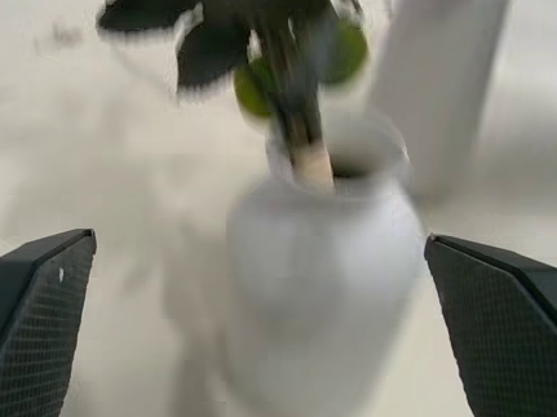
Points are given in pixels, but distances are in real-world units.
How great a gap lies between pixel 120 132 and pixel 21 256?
0.330 metres

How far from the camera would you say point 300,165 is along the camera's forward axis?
0.177m

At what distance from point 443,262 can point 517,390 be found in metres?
0.031

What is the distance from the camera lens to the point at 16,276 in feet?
0.229

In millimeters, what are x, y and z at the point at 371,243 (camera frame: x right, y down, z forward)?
(30, 11, 169)

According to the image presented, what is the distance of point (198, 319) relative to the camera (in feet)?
0.858

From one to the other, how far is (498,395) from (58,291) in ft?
0.232

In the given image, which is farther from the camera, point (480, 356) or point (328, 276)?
point (328, 276)

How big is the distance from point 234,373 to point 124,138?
0.719ft

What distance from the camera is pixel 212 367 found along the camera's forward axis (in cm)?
24.1

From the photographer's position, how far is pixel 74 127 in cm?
39.3

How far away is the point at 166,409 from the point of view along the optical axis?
22.6 cm

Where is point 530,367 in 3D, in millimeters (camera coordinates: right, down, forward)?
(35, 22, 73)

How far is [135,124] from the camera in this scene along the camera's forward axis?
1.297 ft

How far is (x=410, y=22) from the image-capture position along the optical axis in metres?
0.296

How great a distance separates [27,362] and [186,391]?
0.590 feet

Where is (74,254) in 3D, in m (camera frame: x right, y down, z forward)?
(-0.037, 0.008, 0.088)

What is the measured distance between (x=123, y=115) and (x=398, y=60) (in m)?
0.219

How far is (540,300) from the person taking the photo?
0.243ft
